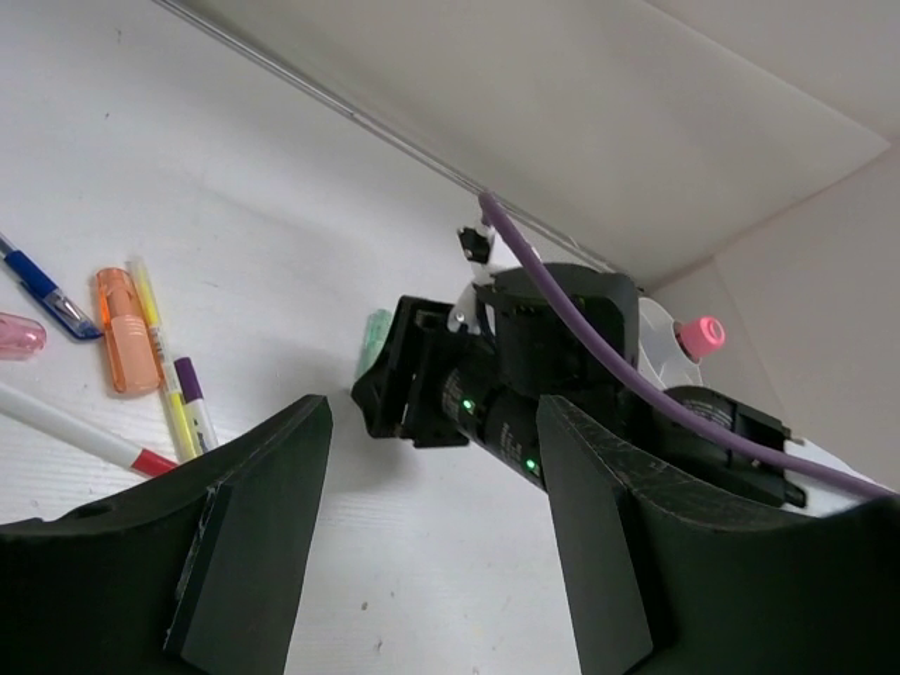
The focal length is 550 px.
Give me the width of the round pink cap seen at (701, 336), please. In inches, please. approx. 2.0 inches
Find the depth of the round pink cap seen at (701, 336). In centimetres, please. approx. 62.9 centimetres
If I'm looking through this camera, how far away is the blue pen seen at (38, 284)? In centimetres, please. approx. 31.5 centimetres
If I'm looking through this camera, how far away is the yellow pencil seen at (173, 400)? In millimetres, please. approx. 340 millimetres
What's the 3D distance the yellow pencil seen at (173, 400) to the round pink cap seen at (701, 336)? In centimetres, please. approx. 54.4 centimetres
